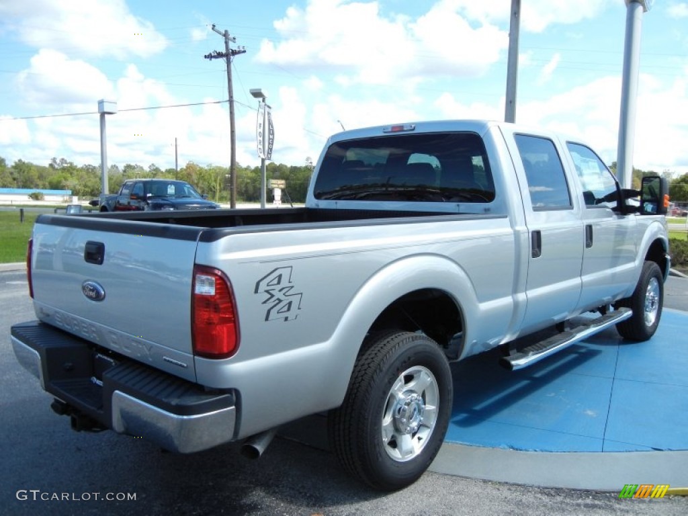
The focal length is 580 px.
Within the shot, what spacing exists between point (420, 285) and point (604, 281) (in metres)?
2.65

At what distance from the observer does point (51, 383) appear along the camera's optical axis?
9.68 ft

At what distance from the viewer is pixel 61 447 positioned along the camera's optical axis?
3664 millimetres

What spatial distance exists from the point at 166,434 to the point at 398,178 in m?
2.79

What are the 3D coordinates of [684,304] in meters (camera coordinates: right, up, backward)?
(5.03, -0.68, -8.63)

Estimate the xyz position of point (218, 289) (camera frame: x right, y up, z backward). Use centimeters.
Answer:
(-48, -12, -225)

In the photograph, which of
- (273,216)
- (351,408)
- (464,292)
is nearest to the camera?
(351,408)

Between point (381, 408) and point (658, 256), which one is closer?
point (381, 408)

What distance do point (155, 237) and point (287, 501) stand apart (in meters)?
1.56

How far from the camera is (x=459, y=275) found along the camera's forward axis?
3.33 metres

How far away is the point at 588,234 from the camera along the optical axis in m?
4.60

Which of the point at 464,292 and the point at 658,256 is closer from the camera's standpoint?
the point at 464,292

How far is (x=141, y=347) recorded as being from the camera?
2576 millimetres

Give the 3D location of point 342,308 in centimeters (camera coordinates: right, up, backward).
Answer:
(0, -23, -266)

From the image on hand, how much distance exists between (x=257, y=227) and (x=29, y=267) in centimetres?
175

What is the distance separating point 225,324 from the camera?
2.27 meters

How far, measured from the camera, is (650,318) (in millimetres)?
6270

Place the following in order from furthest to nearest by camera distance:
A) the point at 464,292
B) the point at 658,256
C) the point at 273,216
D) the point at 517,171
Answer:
1. the point at 658,256
2. the point at 273,216
3. the point at 517,171
4. the point at 464,292

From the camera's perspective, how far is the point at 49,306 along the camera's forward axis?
320cm

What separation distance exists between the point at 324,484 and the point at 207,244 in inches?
66.3

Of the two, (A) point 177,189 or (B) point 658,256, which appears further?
(A) point 177,189

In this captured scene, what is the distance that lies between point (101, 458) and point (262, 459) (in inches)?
38.1

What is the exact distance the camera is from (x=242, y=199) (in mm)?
78125
